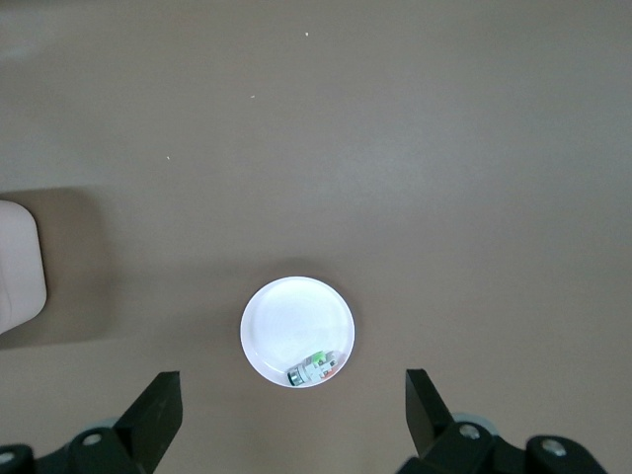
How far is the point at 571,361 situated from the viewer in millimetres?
630

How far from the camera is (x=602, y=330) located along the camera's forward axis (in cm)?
62.5

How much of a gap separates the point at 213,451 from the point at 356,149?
1.850 feet

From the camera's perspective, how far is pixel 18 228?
1.844 ft

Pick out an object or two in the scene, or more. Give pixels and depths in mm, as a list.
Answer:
- pink plate [296, 326]: 630 mm

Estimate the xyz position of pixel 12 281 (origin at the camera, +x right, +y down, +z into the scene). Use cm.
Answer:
(-43.1, 6.1, 53.3)

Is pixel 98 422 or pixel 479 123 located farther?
pixel 98 422

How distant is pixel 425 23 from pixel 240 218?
1.383 ft

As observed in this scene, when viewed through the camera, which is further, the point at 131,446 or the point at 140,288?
the point at 140,288

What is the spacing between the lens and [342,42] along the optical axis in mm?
593

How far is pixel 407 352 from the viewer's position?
2.076ft

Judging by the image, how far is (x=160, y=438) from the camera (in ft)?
0.432

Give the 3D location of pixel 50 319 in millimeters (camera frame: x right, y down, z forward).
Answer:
(-450, 136, 637)

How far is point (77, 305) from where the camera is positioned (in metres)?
0.634

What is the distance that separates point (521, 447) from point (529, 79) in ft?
1.947

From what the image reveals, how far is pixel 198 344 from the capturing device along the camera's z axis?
2.090 ft

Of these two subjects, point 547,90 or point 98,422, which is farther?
point 98,422

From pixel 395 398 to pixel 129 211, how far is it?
0.538m
